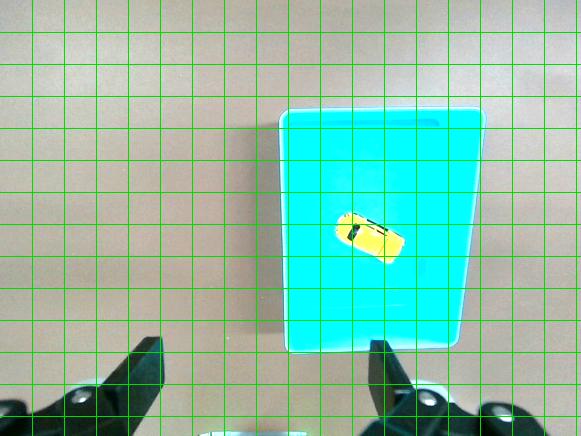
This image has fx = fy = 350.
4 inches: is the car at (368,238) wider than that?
No.
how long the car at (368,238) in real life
4.2 inches.
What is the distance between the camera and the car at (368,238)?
20.3 inches.
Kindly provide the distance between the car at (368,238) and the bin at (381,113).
7.2 inches.
